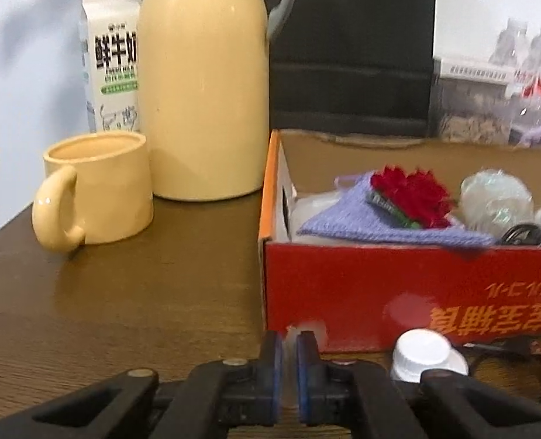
Along the camera's viewing axis, how much farther is the point at (147, 96) than the point at (466, 370)?
(A) 41.1 centimeters
(B) 20.7 centimeters
(C) 162.2 centimeters
(D) 81.6 centimeters
-> B
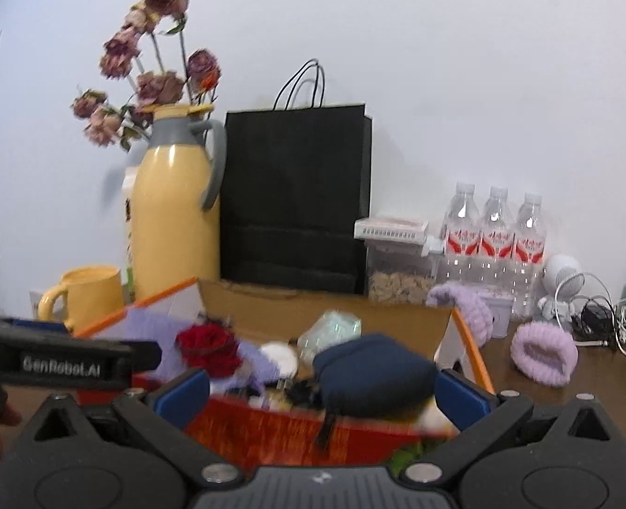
Along the camera's viewing axis, how much farther is the point at (493, 105) than the point at (136, 429)?
(A) 46.6 centimeters
(B) 7.5 centimeters
(C) 13.7 centimeters
(D) 25.3 centimeters
-> A
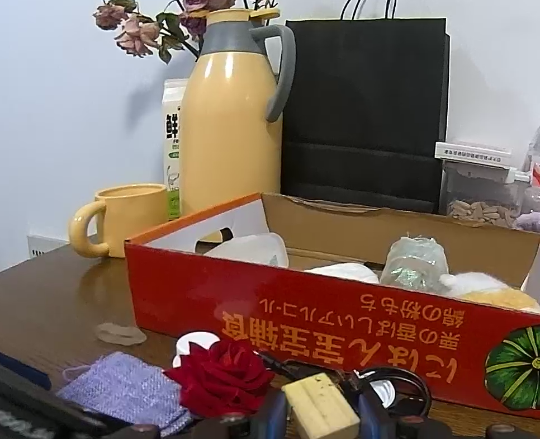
Along the camera's viewing axis, how much farther is the point at (493, 250) than the point at (435, 299)?
(A) 34.5 centimeters
(B) 9.9 centimeters
(C) 18.5 centimeters
(D) 5.3 centimeters
-> C
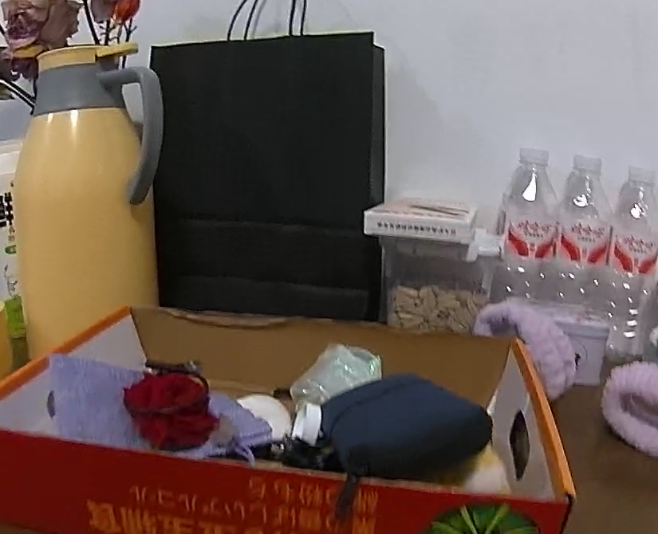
Along the camera's viewing axis, how much farther is the point at (395, 95) than the point at (37, 170)?
(A) 4.9 centimeters
(B) 2.5 centimeters
(C) 9.4 centimeters
(D) 18.2 centimeters
-> D
